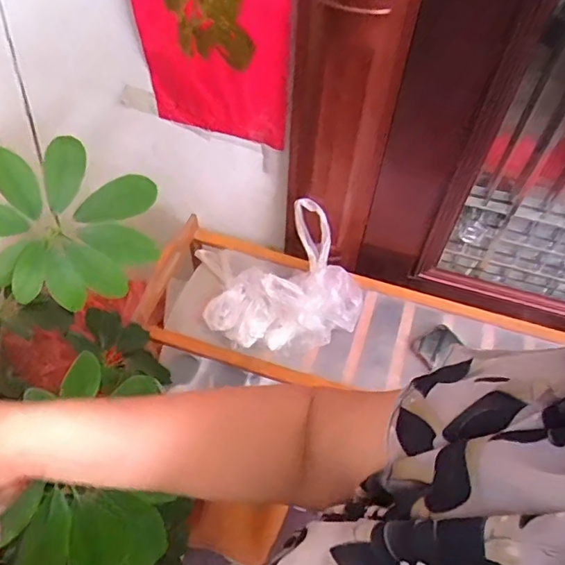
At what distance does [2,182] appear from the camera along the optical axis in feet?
1.563

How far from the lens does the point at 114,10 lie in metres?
0.767

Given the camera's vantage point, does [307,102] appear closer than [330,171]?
Yes

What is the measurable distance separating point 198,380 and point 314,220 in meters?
0.334

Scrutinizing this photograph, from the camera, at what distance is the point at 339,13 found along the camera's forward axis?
0.630m

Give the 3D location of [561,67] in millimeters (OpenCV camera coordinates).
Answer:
(395, -304, 737)

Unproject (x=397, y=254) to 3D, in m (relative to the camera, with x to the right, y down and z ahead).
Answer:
(0.260, -0.064, 1.178)

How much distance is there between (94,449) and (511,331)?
0.810 meters

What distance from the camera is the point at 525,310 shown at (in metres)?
0.988

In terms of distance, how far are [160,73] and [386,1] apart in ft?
1.232

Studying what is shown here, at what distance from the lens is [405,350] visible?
890 millimetres

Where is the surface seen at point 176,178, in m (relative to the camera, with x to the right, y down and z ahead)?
(-0.204, -0.201, 1.002)

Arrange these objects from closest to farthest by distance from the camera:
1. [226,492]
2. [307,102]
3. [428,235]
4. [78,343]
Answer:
[226,492] < [78,343] < [307,102] < [428,235]

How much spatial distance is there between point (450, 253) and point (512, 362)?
72.6 cm

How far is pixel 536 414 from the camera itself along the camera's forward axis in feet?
0.782

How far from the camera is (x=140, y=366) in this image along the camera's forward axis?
2.479ft

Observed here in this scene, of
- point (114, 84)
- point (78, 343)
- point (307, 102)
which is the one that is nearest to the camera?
point (78, 343)

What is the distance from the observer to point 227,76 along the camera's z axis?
790mm

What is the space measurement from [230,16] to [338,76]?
16.9cm

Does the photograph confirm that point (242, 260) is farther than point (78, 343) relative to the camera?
Yes

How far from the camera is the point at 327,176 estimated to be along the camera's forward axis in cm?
95.1

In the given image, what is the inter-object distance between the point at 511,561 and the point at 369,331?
2.469 feet

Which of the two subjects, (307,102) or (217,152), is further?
(217,152)
